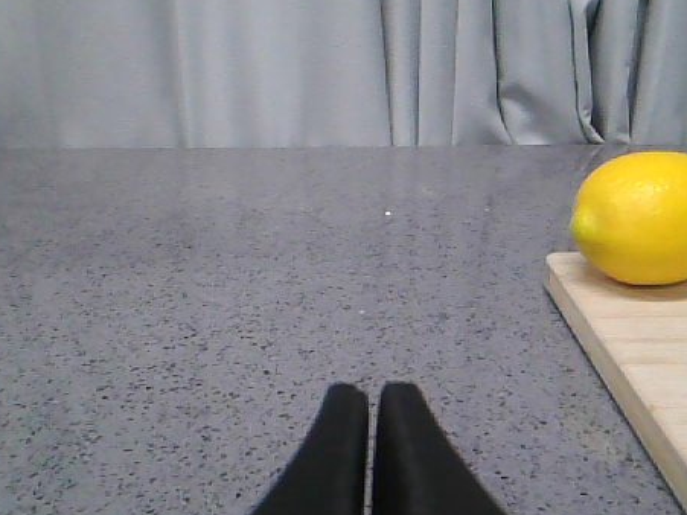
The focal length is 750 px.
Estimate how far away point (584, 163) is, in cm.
66.1
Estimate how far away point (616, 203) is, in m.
0.345
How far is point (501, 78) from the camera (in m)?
0.721
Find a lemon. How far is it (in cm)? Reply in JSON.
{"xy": [658, 215], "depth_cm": 33.7}
